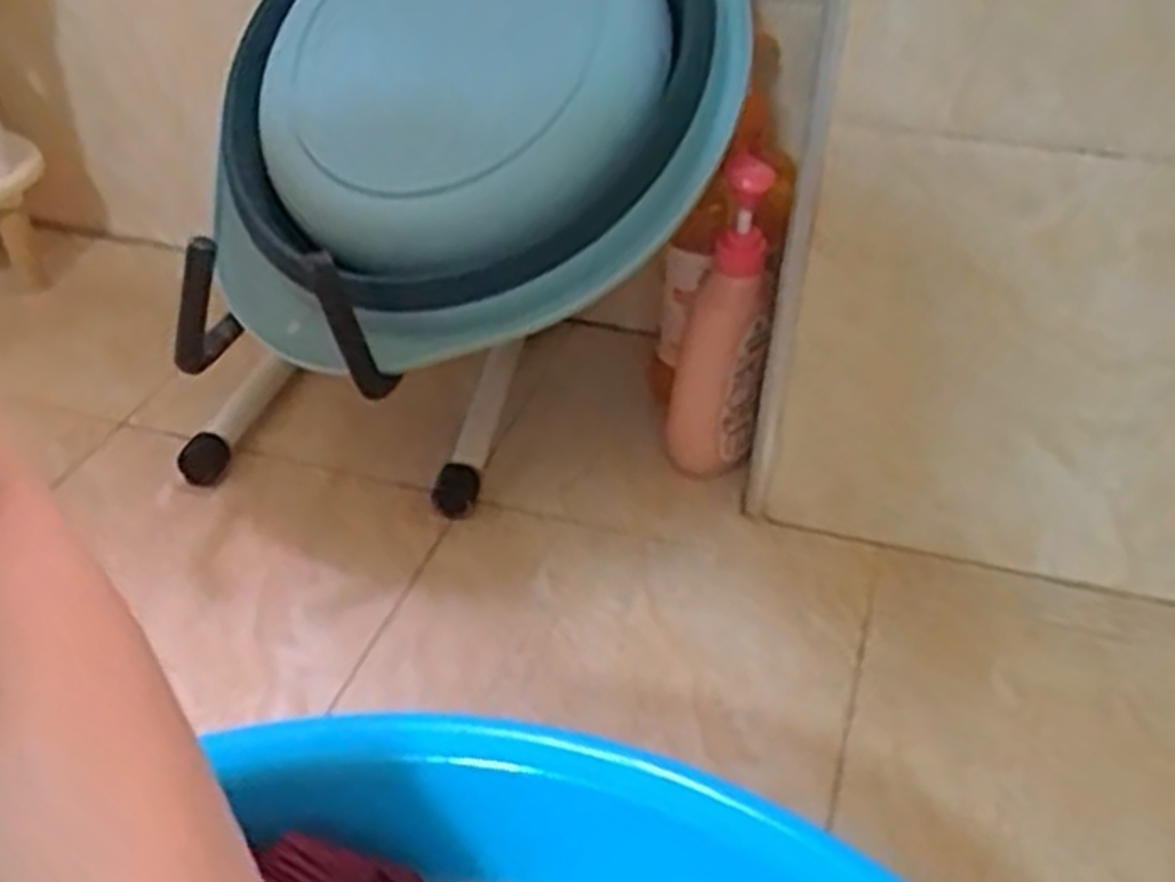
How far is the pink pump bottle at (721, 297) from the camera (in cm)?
78.0
